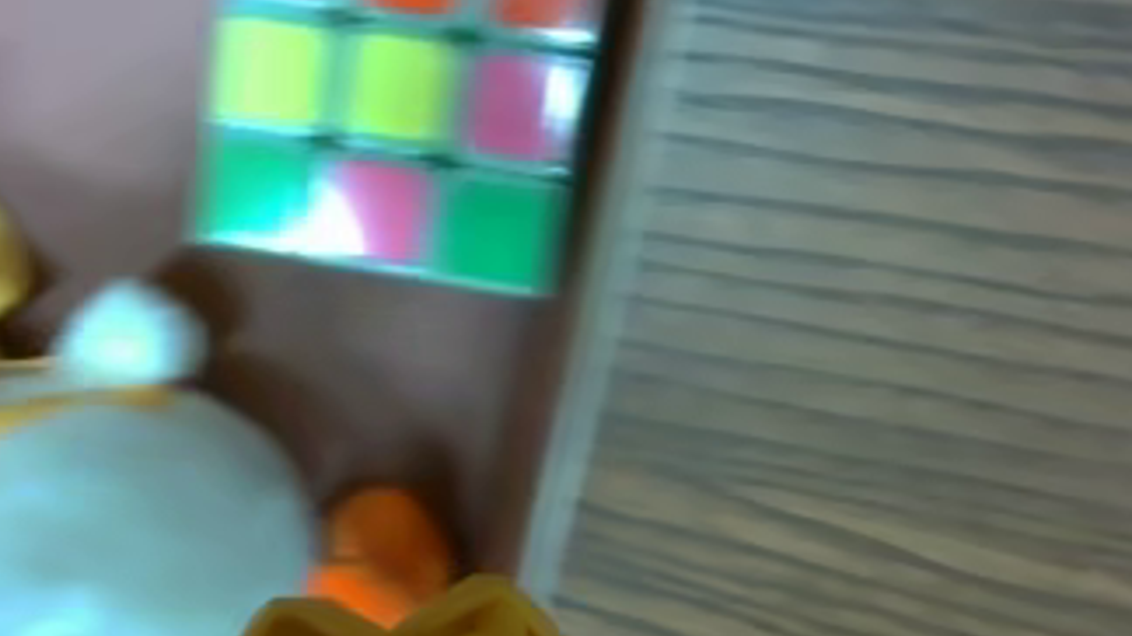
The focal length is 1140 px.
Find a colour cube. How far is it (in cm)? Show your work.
Position in the image: (414, 1)
Opposite edges: (216, 51), (581, 111)
Size in the image = √((581 − 216)² + (111 − 51)²) = 370 px
Physical size ≈ 5.7 cm
Distance from the camera = focal length × physical size ÷ size in the image = 1140 × 5.7 ÷ 370 = 17.6 cm
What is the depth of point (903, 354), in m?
0.238
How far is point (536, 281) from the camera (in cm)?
18.1
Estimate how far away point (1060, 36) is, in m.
0.221
